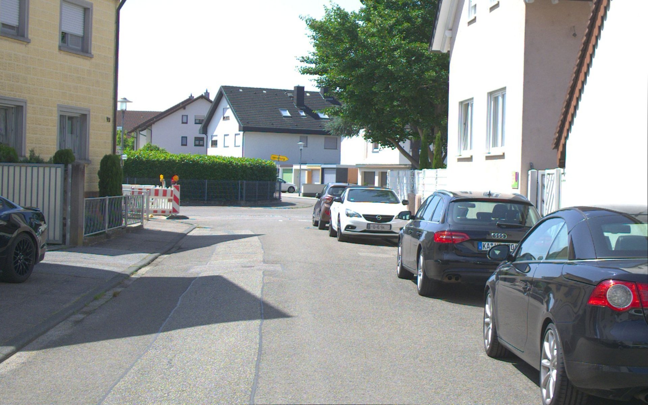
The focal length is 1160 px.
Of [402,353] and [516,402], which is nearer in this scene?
[516,402]

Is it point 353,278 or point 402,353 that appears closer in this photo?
point 402,353

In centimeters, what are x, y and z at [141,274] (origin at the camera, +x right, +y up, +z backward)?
(-295, -124, -1898)

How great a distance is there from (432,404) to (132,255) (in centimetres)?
1461

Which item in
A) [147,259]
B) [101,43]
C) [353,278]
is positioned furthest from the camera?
[101,43]

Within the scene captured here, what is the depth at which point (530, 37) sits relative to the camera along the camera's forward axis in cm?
2227

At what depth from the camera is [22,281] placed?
51.2ft

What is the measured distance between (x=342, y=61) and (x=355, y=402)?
30968 mm

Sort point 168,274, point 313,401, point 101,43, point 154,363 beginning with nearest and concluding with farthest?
point 313,401 → point 154,363 → point 168,274 → point 101,43

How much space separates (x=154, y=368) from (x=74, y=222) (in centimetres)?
1477

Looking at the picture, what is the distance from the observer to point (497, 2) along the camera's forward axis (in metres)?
25.3

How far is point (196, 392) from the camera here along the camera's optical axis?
27.0 ft

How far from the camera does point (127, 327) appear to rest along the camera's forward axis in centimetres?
1232

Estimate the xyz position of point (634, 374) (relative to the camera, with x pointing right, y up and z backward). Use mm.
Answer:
(1832, -1026, -6771)

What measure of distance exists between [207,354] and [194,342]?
2.76ft

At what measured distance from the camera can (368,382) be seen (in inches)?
346

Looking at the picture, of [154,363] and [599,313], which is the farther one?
[154,363]

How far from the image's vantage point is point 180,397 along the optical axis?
313 inches

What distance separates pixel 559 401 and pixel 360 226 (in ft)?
69.2

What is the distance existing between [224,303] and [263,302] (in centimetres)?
48

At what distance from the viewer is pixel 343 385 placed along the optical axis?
8.60 meters

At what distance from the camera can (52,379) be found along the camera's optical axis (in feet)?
29.3

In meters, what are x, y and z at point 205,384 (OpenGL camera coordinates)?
(-0.86, -1.37, -8.56)
